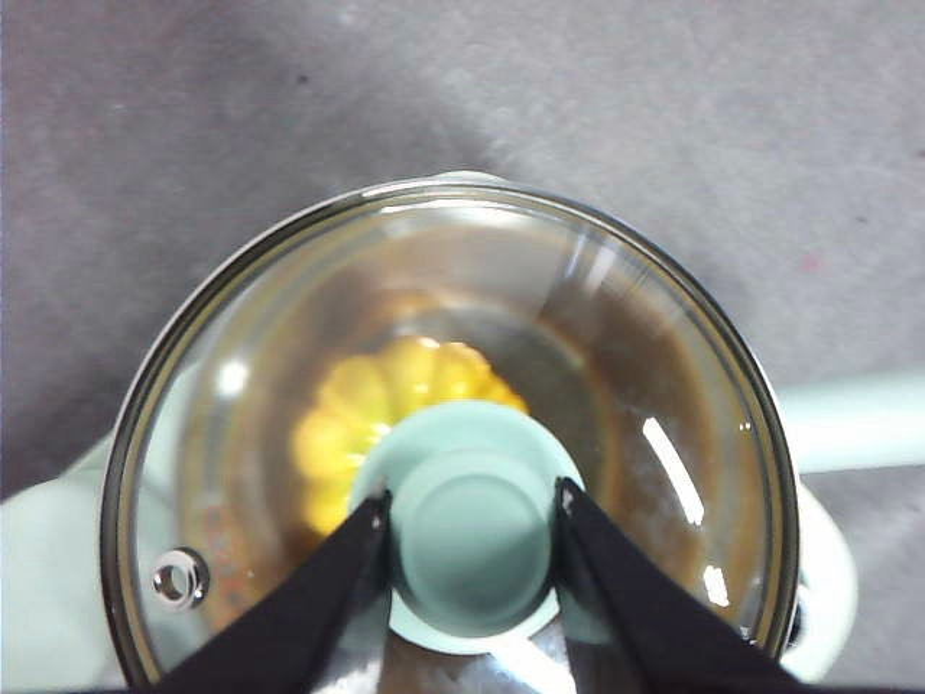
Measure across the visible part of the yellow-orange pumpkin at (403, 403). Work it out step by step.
Actual size ≈ 5.4 cm
Edges: (296, 469), (481, 356)
Size in pixels = √((481 − 296)² + (469 − 356)²) = 217 px
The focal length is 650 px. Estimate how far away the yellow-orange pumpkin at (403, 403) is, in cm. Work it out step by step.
Depth = focal length × actual size ÷ size in pixels = 650 × 5.4 ÷ 217 = 16.2 cm
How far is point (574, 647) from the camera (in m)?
0.104
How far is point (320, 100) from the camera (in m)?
0.323
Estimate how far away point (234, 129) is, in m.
0.317
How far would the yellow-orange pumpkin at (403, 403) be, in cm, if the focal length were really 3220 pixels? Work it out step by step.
Depth = focal length × actual size ÷ size in pixels = 3220 × 5.4 ÷ 217 = 80.1 cm
